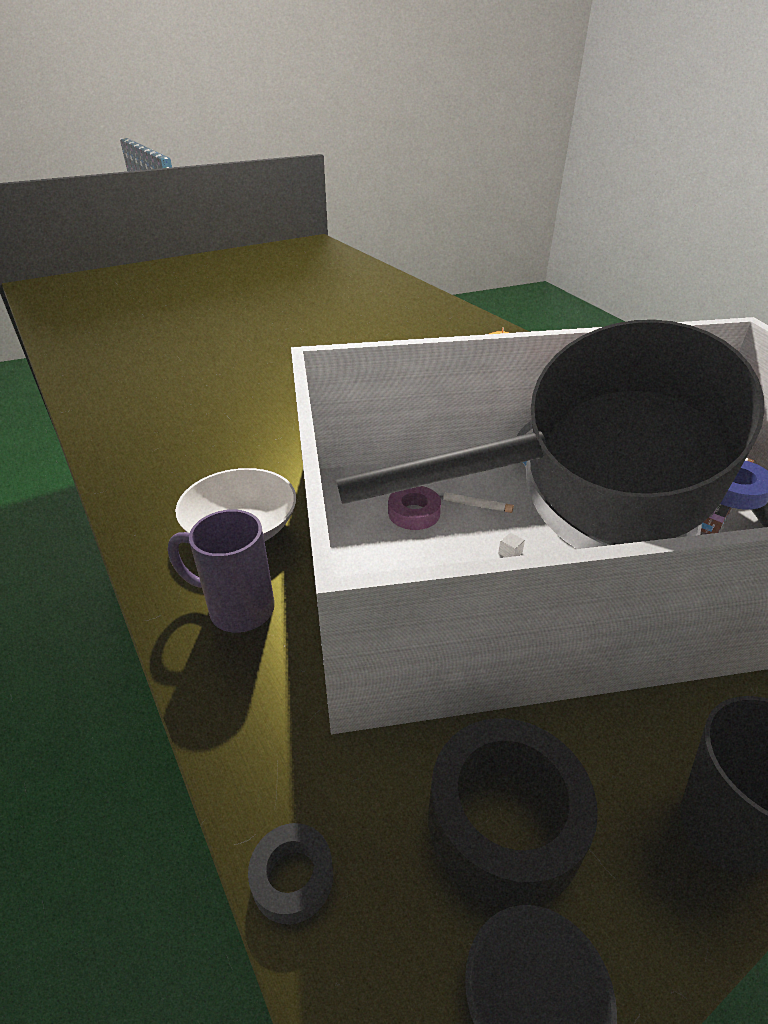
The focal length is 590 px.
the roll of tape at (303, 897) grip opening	5.6 cm
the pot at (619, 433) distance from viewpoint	56.2 cm
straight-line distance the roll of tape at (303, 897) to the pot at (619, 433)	46.2 cm
